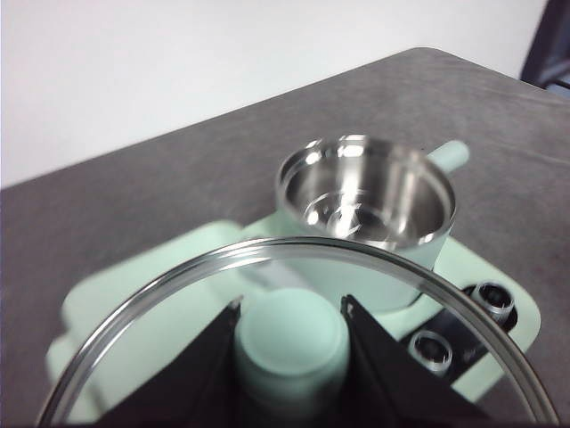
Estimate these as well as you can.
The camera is 36 cm above the table.
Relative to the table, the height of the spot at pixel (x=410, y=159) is 13 cm.
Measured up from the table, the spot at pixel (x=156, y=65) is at 11 cm.
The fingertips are 26 cm off the table.
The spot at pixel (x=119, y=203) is 0 cm above the table.
